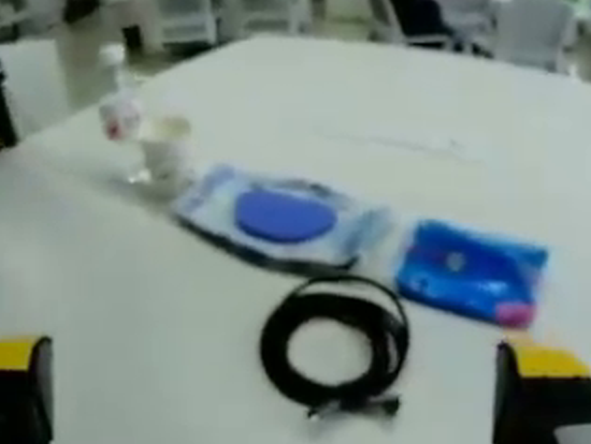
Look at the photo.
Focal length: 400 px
the paper cup at pixel (163, 135) breadth:
5.2 centimeters.
camera-to-blue tissue pack at pixel (459, 270) distance:
31.5 centimeters.
sensor-to-paper cup at pixel (163, 135) distance:
46.6 centimeters.
